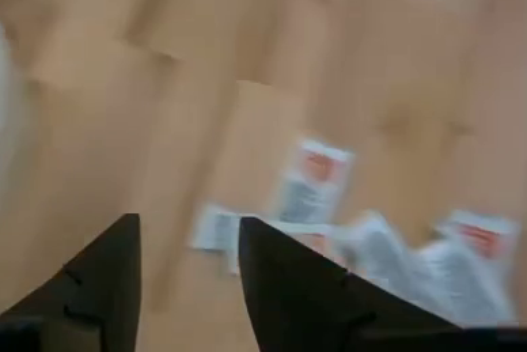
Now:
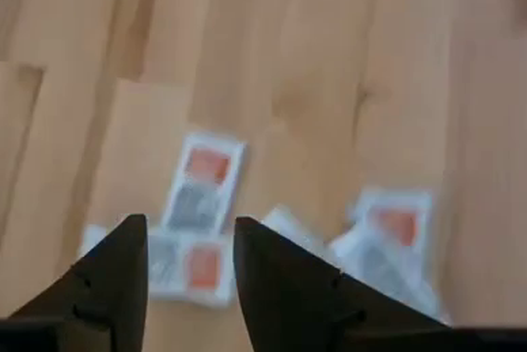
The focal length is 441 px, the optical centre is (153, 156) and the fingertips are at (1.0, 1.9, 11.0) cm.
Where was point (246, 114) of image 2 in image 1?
[354, 129]
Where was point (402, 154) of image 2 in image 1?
[487, 184]
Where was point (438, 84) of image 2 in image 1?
[524, 130]
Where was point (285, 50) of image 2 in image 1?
[394, 80]
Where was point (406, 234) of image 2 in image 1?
[488, 250]
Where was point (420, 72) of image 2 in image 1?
[510, 118]
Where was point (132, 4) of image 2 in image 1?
[264, 17]
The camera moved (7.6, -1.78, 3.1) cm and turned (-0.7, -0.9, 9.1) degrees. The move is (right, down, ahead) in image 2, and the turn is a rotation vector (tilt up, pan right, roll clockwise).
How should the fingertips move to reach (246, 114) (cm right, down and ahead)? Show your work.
In image 1: (354, 129)
Lens distortion: small
Without the rotation = (354, 129) rotated by (0.7, 0.9, -9.1) degrees = (355, 91)
Disparity in x = 355 − 246 = 109 px
Pixels from centre = 355 − 153 = 202 px
Depth = (focal length × move right − pixels from centre × move ahead) ÷ disparity = (441 × 7.6 − 202 × 3.1) ÷ 109 = (3351.6 − 626.2) ÷ 109 = 2725.4 ÷ 109 = 25.0 cm
Right of the camera = (x − centre x) × depth ÷ focal length = (246 − 153) × 25.0 ÷ 441 = 5.3 cm
Down from the camera = (y − centre y) × depth ÷ focal length = (114 − 156) × 25.0 ÷ 441 = -2.4 cm
From the fingertips = (right, down, depth) − fingertips = (5.3, -2.4, 25.0) − (1.0, 1.9, 11.0) = (4.3, -4.3, 14.0) cm
Between the fingers? no
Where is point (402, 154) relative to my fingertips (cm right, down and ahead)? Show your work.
In image 1: (487, 184)
Lens distortion: small
Without the rotation = (487, 184) rotated by (0.7, 0.9, -9.1) degrees = (498, 125)
Disparity in x = 498 − 402 = 96 px
Pixels from centre = 498 − 153 = 345 px
Depth = (focal length × move right − pixels from centre × move ahead) ÷ disparity = (441 × 7.6 − 345 × 3.1) ÷ 96 = (3351.6 − 1069.5) ÷ 96 = 2282.1 ÷ 96 = 23.8 cm
Right of the camera ≈ 13.6 cm
Down from the camera ≈ -0.1 cm
From the fingertips = (right, down, depth) − fingertips = (13.6, -0.1, 23.8) − (1.0, 1.9, 11.0) = (12.6, -2.0, 12.8) cm
Between the fingers? no
